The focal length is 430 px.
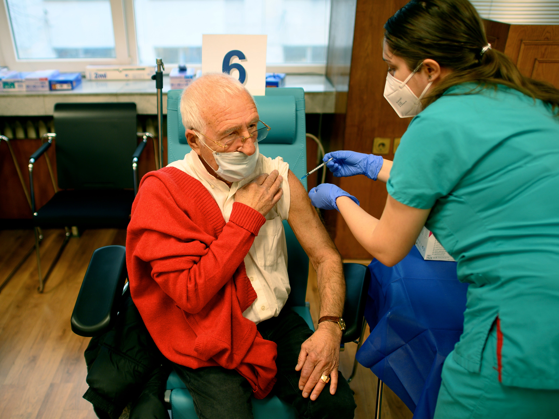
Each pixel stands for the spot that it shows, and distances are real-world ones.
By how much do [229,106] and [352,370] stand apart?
1.30 metres

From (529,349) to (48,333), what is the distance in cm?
211

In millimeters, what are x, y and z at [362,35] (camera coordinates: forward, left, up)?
(2146, -416, 875)

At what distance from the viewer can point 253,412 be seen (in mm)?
1236

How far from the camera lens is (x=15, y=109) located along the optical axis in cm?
260

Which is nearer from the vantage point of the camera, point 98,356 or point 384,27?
point 384,27

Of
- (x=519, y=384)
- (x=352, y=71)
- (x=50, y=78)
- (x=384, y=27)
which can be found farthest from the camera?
(x=50, y=78)

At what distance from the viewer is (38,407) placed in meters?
1.72

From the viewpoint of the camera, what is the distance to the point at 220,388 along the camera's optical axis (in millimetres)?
1197

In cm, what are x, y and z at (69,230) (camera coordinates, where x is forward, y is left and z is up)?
(296, 146, -15)

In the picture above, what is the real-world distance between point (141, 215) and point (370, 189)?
1.63 metres

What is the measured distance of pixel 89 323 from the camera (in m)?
1.18

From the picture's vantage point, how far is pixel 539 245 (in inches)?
32.5

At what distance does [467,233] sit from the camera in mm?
911

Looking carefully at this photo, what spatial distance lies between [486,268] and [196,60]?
2682 millimetres

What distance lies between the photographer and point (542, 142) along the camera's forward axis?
830 millimetres

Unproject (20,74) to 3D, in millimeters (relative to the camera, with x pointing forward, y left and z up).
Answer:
(2739, 1673, 872)

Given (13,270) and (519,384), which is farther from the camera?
(13,270)

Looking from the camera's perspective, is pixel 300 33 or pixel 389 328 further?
pixel 300 33

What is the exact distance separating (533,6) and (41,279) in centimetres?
335

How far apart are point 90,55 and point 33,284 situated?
1639 millimetres

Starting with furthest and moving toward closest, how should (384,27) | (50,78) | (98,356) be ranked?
(50,78) → (98,356) → (384,27)

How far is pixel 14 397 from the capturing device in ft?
5.79
